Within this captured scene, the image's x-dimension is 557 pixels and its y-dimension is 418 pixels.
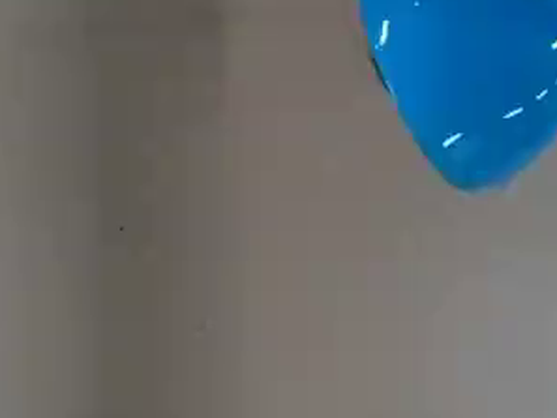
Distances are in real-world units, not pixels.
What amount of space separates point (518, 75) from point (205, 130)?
340 millimetres

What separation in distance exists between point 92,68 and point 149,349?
0.227 meters

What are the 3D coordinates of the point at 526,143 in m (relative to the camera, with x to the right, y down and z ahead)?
(0.094, -0.025, 0.283)

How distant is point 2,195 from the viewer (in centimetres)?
56.6

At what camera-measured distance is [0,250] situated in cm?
56.6

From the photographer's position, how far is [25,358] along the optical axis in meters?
0.567

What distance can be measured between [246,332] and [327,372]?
0.236ft

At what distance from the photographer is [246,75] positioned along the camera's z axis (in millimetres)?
576

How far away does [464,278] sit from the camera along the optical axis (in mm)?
583

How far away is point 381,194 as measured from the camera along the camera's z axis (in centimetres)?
58.0

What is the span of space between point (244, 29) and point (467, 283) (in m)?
0.269

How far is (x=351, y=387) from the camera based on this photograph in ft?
1.900

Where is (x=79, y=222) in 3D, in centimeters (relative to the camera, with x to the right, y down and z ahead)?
(-15.8, 1.1, 56.9)

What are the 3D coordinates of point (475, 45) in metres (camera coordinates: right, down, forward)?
(0.070, -0.058, 0.262)

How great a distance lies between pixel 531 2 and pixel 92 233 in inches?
15.66

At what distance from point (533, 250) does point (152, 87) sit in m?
0.329

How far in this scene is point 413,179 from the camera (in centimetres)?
58.2

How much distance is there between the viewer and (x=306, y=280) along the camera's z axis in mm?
578
